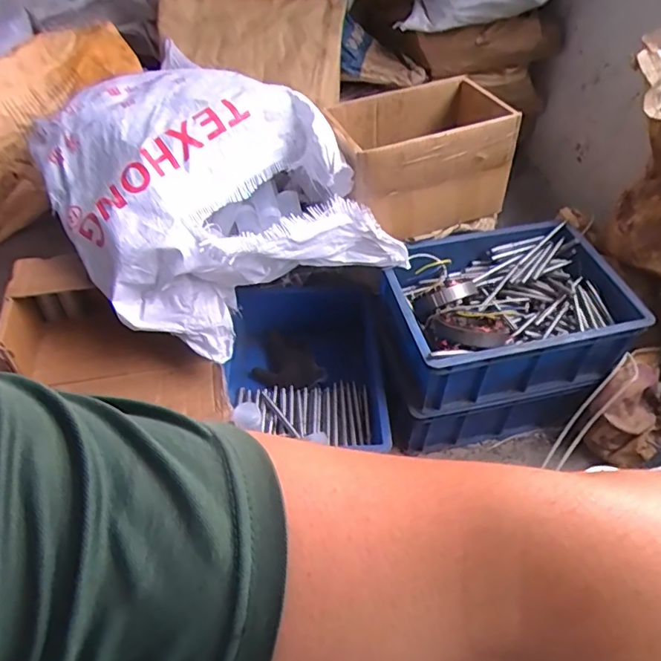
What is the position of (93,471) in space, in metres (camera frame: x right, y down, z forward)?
(-0.081, 0.048, 0.182)

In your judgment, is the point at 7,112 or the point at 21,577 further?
the point at 7,112

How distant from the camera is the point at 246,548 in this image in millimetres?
184

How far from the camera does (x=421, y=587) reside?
0.597 feet

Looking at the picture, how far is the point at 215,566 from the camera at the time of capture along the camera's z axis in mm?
181

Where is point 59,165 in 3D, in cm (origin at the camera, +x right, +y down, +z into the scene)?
(-48.6, -29.4, 95.5)

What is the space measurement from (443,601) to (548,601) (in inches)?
1.35

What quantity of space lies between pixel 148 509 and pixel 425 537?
0.317 feet

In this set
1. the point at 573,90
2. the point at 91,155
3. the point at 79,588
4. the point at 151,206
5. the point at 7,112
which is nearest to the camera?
the point at 79,588

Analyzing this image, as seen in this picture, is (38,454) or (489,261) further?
(489,261)

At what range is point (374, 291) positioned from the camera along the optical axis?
3.737 ft

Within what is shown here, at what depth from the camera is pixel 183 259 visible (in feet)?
2.74

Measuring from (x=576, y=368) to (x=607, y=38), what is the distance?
0.92m

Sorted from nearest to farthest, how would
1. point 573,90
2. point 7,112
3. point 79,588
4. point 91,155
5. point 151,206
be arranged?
point 79,588, point 151,206, point 91,155, point 7,112, point 573,90

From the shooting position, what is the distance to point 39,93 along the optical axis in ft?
4.13

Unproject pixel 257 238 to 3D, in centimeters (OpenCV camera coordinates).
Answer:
(-11.3, -14.3, 82.2)

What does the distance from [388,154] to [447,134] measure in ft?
0.38

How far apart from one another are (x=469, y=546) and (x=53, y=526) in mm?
138

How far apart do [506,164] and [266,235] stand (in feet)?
1.65

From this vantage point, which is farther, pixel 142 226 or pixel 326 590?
pixel 142 226

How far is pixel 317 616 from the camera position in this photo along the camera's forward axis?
0.590ft

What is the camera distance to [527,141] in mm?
1699

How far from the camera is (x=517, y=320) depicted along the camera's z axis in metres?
1.01
